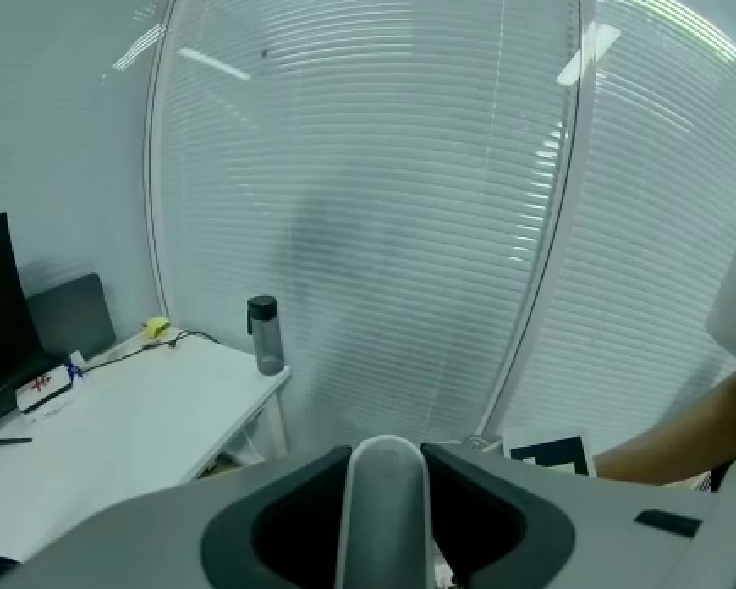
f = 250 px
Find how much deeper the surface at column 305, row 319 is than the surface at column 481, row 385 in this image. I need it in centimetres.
Around 10.1 cm

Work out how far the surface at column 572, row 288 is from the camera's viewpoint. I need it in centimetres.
Around 45.6 cm

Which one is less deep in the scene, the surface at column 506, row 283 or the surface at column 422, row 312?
The surface at column 506, row 283

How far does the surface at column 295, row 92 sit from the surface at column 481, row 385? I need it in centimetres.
Around 84.0 cm

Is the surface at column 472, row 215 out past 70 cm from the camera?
No

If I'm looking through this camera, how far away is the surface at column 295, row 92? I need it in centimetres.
Around 51.5 cm

